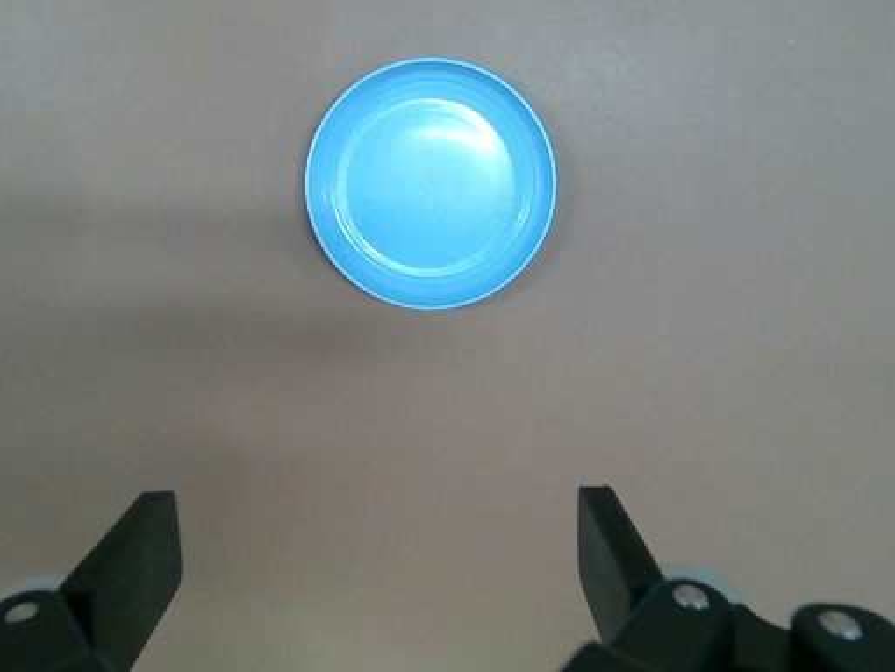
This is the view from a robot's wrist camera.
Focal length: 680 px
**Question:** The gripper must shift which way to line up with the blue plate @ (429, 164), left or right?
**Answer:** right

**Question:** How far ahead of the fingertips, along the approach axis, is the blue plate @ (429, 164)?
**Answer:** 15.6 inches

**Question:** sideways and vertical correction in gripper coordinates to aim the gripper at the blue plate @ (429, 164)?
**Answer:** right by 0.7 inches, up by 3.4 inches

